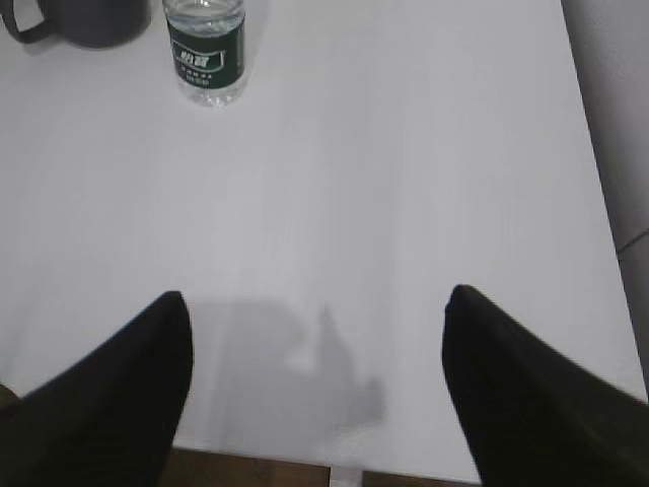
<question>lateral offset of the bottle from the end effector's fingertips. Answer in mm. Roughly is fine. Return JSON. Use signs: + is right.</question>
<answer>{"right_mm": -73}</answer>
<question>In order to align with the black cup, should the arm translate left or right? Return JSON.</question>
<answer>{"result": "left"}</answer>
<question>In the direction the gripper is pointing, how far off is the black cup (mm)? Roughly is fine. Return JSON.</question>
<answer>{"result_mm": 333}</answer>
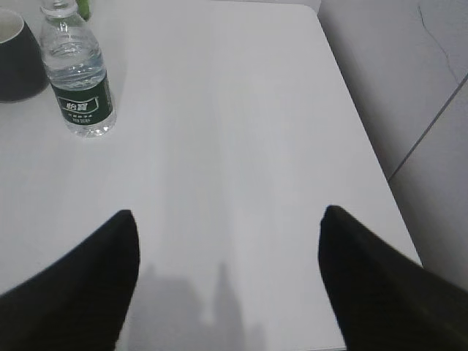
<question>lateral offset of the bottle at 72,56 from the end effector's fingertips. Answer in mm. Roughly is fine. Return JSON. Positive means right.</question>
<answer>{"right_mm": -144}</answer>
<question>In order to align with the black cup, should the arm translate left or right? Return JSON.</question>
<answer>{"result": "left"}</answer>
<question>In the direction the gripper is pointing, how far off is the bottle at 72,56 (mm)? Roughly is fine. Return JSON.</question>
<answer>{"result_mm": 252}</answer>
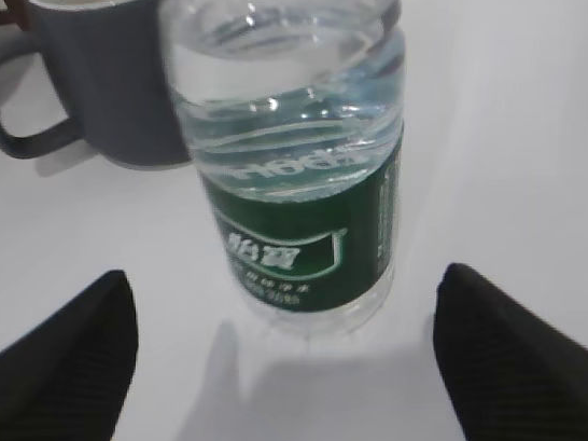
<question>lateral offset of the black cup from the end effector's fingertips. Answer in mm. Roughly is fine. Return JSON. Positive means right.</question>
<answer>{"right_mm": -66}</answer>
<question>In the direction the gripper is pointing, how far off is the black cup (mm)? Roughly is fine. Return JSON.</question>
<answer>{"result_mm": 96}</answer>
